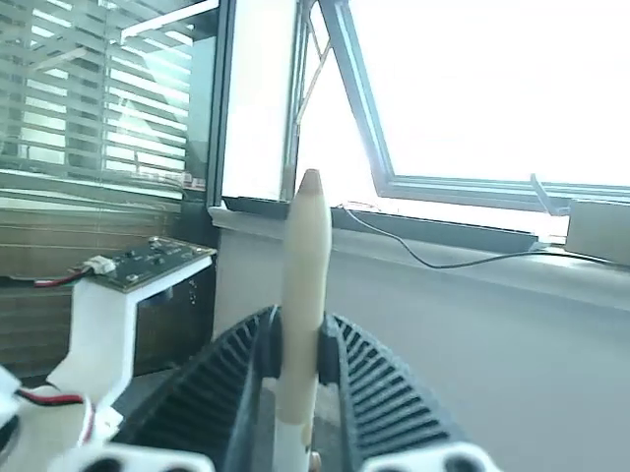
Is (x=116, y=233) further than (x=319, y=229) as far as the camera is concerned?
Yes

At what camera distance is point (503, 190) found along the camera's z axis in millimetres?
850

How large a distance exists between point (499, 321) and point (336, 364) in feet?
1.260

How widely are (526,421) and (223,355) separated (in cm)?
41.8

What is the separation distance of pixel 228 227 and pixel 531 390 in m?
0.492

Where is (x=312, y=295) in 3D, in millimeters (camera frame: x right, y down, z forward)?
(-4, 16, 118)

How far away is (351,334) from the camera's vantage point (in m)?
0.114

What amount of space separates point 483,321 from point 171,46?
625 mm

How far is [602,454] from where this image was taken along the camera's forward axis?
15.34 inches

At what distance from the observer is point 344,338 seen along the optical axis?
4.46 inches

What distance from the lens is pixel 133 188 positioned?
2.295 ft

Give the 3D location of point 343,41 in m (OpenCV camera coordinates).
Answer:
(0.030, -0.368, 0.840)

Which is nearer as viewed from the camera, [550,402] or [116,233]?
[550,402]

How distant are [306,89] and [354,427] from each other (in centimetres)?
85.3

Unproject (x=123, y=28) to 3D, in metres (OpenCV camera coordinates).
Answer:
(-0.304, -0.311, 0.665)

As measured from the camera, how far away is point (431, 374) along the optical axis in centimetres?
50.1

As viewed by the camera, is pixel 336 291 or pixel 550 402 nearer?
pixel 550 402

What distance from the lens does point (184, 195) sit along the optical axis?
75.7 cm

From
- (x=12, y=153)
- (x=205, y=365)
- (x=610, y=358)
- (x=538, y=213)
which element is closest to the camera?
(x=205, y=365)

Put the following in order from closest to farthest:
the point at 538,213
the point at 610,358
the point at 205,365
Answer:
the point at 205,365
the point at 610,358
the point at 538,213

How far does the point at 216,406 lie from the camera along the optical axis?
0.088 m

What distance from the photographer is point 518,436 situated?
1.423ft

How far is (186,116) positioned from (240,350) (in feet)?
2.351
